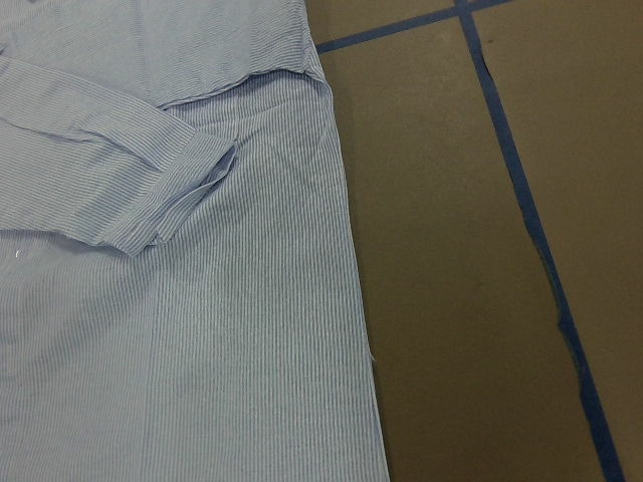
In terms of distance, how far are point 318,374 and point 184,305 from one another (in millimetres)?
110

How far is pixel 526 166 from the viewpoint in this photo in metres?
0.318

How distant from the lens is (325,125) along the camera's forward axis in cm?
36.1

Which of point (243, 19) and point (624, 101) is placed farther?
point (243, 19)

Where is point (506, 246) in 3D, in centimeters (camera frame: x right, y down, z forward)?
(12.0, 0.5, 30.3)

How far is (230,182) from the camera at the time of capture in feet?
1.154

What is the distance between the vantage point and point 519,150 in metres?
0.323

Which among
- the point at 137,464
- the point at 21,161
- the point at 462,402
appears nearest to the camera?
the point at 462,402

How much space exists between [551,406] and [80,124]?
0.410 m

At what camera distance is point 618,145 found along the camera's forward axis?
0.310 meters

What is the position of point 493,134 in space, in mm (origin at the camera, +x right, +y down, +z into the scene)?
(122, -75, 331)

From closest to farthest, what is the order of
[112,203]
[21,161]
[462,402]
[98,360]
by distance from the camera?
[462,402], [98,360], [112,203], [21,161]

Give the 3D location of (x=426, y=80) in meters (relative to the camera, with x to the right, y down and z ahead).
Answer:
(0.080, -0.122, 0.356)

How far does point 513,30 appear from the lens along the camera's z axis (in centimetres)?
35.5

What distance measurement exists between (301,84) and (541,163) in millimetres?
191

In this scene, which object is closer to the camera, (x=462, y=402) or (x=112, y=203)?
(x=462, y=402)

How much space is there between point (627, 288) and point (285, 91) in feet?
0.907

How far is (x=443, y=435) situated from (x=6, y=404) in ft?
1.014

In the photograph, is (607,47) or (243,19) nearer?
(607,47)

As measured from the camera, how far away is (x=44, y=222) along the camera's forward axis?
14.85 inches

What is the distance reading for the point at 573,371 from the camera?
27.2 centimetres

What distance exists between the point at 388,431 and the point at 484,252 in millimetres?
129

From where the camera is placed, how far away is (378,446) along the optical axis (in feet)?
0.914
